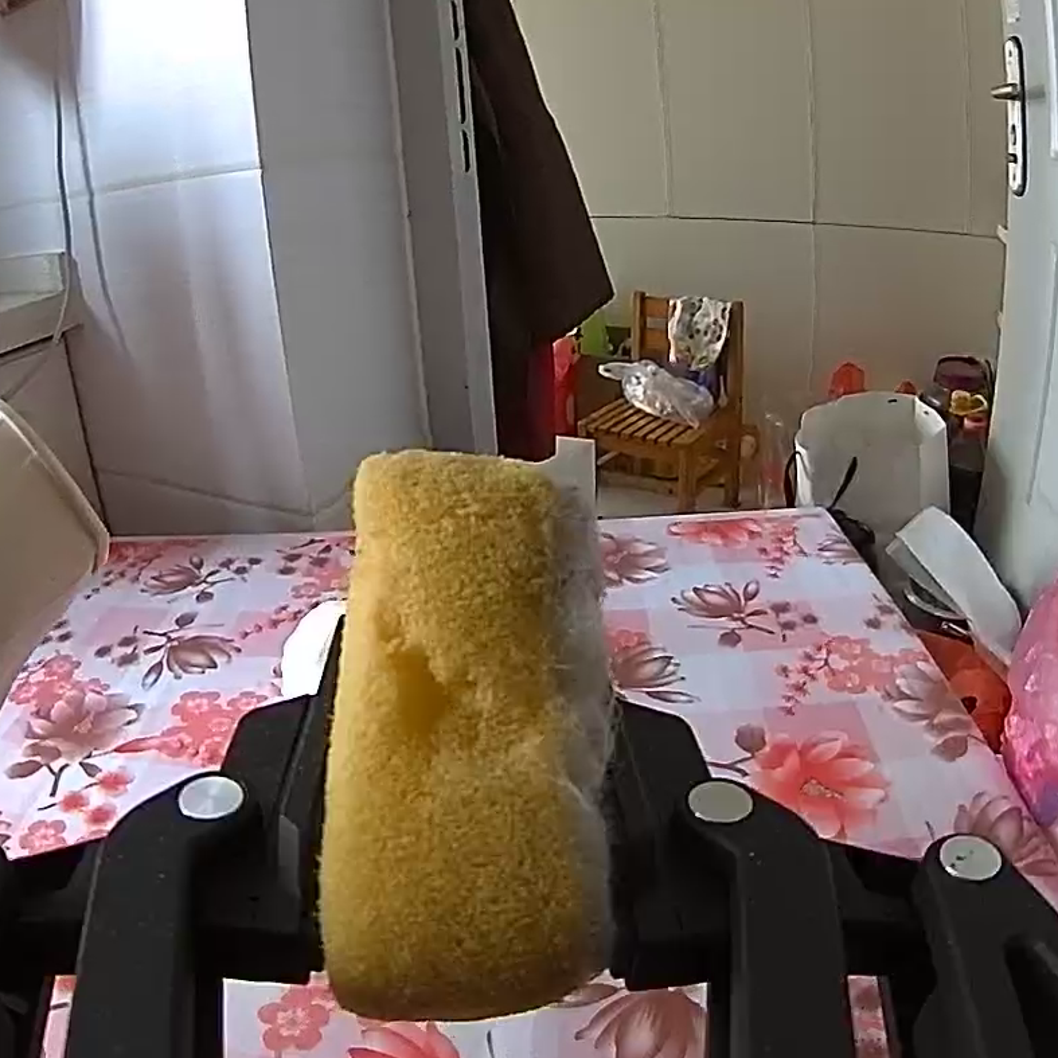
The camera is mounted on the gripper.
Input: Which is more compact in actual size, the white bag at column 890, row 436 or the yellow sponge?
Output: the yellow sponge
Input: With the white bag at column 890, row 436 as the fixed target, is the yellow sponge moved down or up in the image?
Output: up
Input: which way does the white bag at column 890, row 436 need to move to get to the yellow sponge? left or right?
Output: left
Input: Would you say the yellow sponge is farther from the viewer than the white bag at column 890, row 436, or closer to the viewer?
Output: closer
